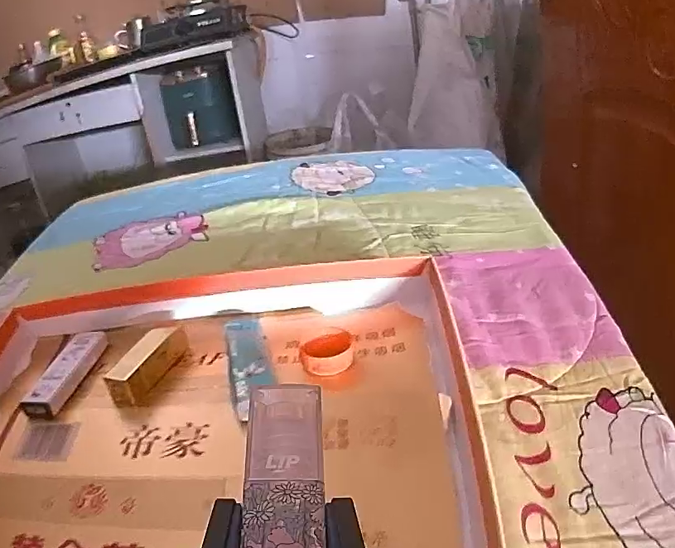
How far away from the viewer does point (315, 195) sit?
497mm

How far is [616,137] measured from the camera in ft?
2.223

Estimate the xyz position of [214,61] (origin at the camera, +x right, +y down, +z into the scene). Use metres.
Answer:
(-0.381, -0.722, 1.569)

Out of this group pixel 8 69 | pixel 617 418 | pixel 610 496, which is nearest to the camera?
pixel 610 496

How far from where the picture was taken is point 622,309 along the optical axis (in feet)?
2.358

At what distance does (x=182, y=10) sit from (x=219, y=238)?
1.389m

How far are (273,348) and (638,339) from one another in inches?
24.14

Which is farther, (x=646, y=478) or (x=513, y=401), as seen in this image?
(x=513, y=401)

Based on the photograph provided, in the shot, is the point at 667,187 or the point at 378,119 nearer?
the point at 667,187

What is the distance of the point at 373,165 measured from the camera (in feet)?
1.855

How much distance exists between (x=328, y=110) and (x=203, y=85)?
0.556 m

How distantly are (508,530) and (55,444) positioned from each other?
0.237 m

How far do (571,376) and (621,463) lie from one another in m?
0.063

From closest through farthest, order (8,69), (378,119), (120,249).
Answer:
(120,249) < (378,119) < (8,69)

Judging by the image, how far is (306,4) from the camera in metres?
1.829

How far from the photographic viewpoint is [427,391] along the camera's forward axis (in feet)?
0.826

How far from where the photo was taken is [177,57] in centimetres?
145.4

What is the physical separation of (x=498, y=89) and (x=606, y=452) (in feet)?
4.611

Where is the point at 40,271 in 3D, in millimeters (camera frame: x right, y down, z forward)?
(-294, -15, 454)

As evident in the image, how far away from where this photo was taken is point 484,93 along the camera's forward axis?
51.54 inches

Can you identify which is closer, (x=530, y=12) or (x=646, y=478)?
(x=646, y=478)

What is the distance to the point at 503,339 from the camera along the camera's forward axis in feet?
0.957

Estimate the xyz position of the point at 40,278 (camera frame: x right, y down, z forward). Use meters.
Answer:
(-0.284, -0.007, 0.438)
